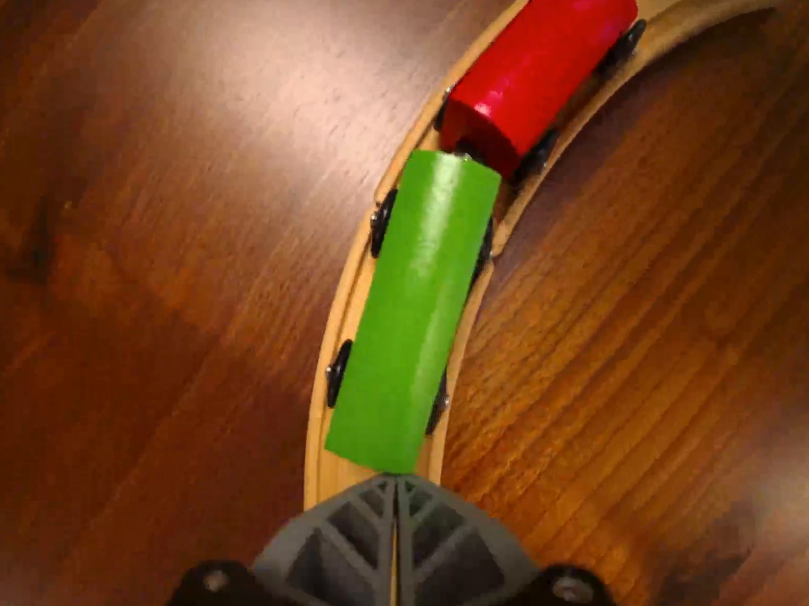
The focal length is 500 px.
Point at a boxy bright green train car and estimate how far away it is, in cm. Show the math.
Location: (385, 376)
Edges: (360, 465), (457, 155)
Size in pixels = sqrt((457 - 360)**2 + (465 - 155)**2) = 325 px
Real size ~ 7.9 cm
Depth = focal length * real size / size in pixels = 500 * 7.9 / 325 = 12.2 cm
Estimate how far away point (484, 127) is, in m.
0.12
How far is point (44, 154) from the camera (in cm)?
15.4
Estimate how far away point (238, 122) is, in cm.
15.3
